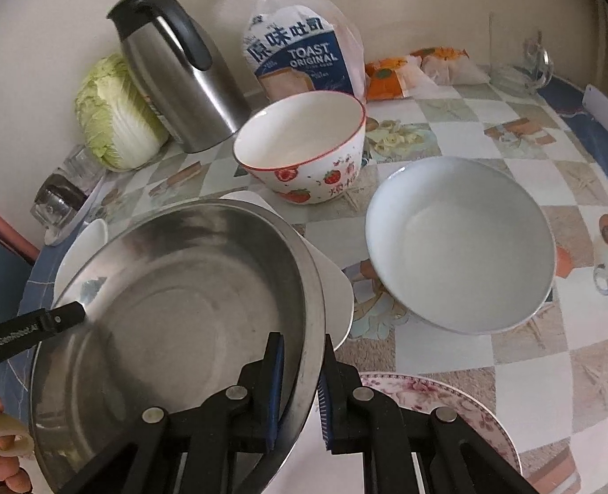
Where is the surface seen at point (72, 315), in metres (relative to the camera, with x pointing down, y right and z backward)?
(0.053, -0.195, -0.163)

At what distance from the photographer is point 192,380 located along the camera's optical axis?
14.0 cm

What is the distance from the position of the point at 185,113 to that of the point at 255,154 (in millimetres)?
175

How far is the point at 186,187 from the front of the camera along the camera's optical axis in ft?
1.040

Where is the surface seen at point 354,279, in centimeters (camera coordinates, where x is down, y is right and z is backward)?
(2.2, 3.5, -18.8)

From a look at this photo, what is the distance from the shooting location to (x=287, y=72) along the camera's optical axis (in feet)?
0.900

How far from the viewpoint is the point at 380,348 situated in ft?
0.516

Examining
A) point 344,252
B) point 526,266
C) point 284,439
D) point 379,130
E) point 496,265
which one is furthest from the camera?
point 379,130

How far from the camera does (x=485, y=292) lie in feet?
0.440

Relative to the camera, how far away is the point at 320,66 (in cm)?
26.0

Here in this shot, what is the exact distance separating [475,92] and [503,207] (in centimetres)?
24.9

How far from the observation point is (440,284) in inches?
5.87

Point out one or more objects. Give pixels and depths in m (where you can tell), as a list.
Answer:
- glass mug (535,63)
- large steel basin (184,294): 0.181 m
- white plate (335,289): 0.157 m
- white squarish bowl (82,249): 0.253 m
- pale round bowl (459,241): 0.156 m
- floral plate (447,400): 0.109 m

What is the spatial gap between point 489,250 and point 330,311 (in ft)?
0.359

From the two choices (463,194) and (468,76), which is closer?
(463,194)

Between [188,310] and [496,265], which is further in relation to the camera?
[188,310]

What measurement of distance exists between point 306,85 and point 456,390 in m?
0.330

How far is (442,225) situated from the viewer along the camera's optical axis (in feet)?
0.530
